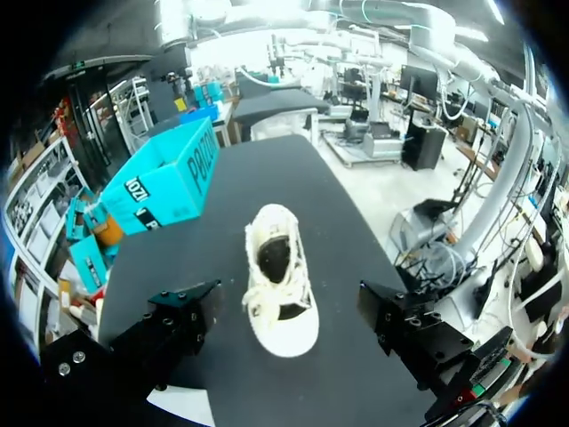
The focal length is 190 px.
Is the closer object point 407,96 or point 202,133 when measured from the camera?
point 202,133

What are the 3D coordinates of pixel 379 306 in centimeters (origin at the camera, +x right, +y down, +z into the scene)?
(4.4, 4.3, 7.8)

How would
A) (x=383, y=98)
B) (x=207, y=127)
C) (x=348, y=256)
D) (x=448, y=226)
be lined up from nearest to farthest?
(x=348, y=256)
(x=207, y=127)
(x=448, y=226)
(x=383, y=98)

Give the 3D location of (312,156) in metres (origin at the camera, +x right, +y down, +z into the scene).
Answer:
(0.079, -0.213, 0.613)

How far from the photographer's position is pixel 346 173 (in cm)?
185.3

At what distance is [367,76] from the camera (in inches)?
57.96

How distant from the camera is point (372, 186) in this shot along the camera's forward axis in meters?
1.680

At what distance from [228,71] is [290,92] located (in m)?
1.876

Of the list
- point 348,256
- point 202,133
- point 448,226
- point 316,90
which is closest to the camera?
point 348,256

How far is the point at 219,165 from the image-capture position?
0.614 meters

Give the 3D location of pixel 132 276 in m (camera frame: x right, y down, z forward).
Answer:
(-0.369, 0.135, 0.310)

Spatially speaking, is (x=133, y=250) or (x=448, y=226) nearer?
(x=133, y=250)

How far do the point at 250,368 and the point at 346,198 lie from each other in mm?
411

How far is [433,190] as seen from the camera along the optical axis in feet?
5.329

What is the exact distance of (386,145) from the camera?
1777mm

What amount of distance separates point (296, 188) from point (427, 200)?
2.580 ft

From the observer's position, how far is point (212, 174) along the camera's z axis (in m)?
0.572

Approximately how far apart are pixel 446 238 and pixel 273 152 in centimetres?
110.9

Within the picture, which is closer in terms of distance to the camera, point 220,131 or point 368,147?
point 220,131

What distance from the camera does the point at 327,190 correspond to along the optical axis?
472 millimetres

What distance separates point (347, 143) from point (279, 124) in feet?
3.938

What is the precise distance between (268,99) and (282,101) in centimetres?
32.3

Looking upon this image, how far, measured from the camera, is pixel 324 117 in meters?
2.899
